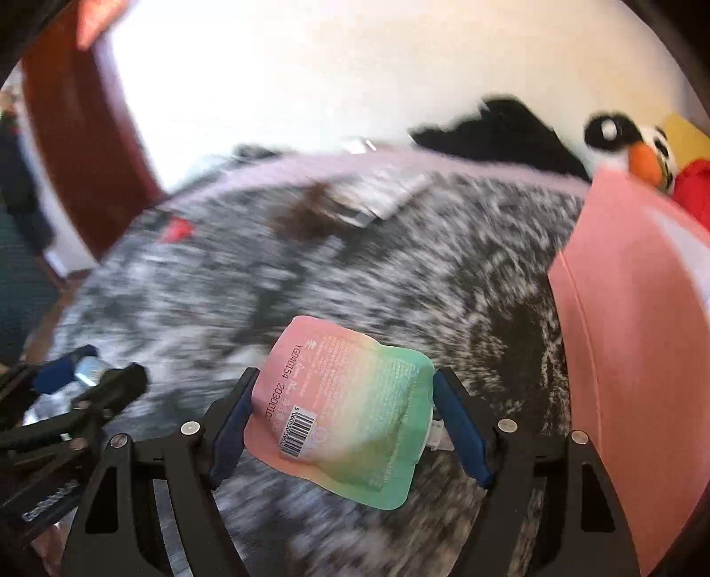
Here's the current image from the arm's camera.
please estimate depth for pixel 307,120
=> 515 millimeters
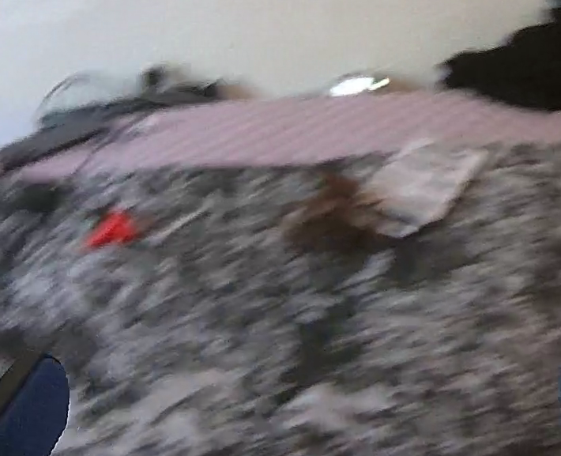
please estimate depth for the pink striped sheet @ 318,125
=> 630 millimeters
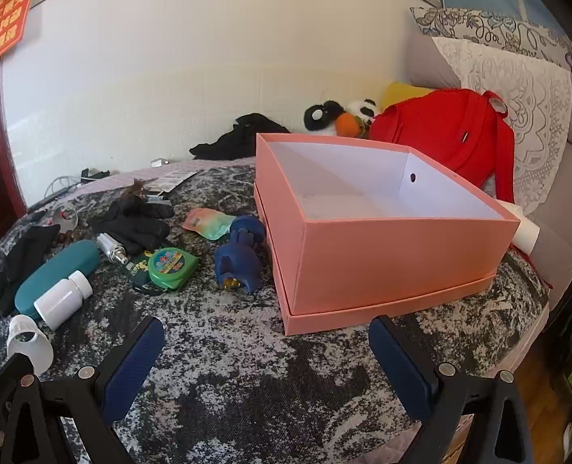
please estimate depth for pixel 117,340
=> 193 millimeters
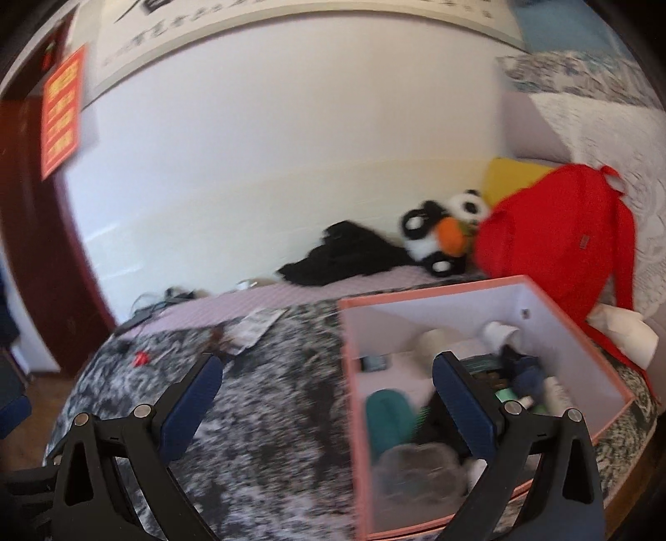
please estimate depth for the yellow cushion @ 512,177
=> 612 millimeters
